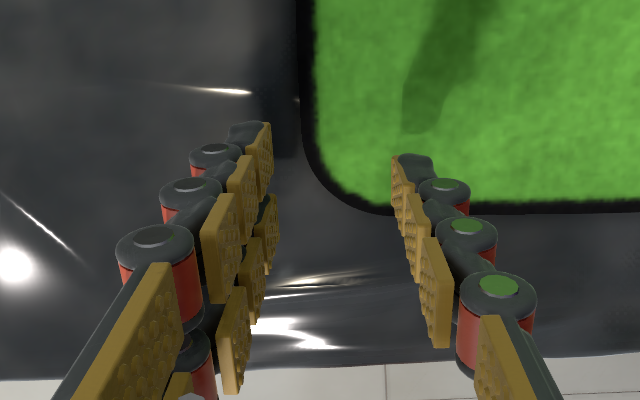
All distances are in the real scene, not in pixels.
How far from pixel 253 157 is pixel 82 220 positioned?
0.109m

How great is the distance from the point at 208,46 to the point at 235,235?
0.098 metres

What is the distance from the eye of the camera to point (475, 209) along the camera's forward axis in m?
0.215

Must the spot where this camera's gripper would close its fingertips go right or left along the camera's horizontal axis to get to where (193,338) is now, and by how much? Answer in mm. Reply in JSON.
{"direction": "left", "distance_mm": 32}

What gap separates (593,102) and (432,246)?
112 millimetres

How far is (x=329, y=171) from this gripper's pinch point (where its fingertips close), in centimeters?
4.3

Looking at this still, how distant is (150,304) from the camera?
0.289ft

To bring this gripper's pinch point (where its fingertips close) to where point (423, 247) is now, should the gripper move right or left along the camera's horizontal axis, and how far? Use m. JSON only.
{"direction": "right", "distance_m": 0.021}

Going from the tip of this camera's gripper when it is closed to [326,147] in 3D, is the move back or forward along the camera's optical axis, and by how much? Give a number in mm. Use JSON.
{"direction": "forward", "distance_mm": 37}

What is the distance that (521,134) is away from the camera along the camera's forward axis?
0.663 feet

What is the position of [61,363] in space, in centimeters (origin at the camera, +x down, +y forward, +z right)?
(7.9, 26.1, -12.5)

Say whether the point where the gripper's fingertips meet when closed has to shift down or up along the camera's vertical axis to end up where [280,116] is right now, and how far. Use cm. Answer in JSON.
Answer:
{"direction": "up", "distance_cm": 3.4}

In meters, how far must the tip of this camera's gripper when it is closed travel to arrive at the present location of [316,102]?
0.049

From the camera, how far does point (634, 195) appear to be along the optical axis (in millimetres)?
211

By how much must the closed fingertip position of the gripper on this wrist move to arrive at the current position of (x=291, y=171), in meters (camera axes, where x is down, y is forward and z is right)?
(-0.013, 0.047, -0.015)

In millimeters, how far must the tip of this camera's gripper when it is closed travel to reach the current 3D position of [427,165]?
33

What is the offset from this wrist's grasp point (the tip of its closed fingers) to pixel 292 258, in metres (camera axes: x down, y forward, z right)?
(0.023, 0.063, -0.016)

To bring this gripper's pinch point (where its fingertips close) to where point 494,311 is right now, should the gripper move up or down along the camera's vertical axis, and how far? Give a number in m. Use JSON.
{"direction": "down", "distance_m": 0.019}

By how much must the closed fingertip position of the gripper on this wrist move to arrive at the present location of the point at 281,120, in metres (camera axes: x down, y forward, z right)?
(-0.032, 0.038, -0.019)

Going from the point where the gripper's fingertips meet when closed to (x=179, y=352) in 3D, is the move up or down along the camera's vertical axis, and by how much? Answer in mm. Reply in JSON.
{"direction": "down", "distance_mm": 30}
